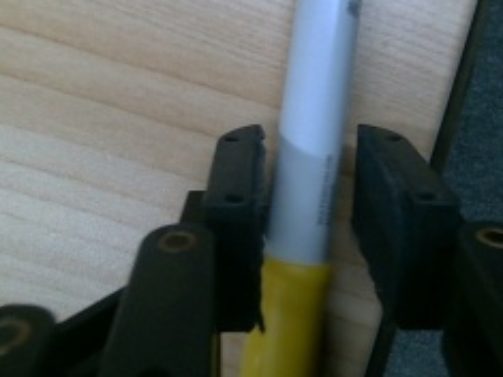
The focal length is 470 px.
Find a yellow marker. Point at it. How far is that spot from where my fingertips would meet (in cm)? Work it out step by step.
Where the fingertips would meet: at (305, 157), depth ≈ 11.2 cm
Yellow marker: at (281, 350), depth ≈ 8.5 cm
Forward = object depth - fingertip depth = 8.5 - 11.2 = -2.7 cm
Right of the fingertips ≈ -0.7 cm
Down from the fingertips ≈ 3.4 cm
Distance = √(forward² + right² + down²) = √((-2.7)² + (-0.7)² + 3.4²) = 4.4 cm
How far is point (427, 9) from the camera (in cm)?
11.7
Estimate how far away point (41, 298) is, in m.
0.111
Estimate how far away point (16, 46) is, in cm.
11.4
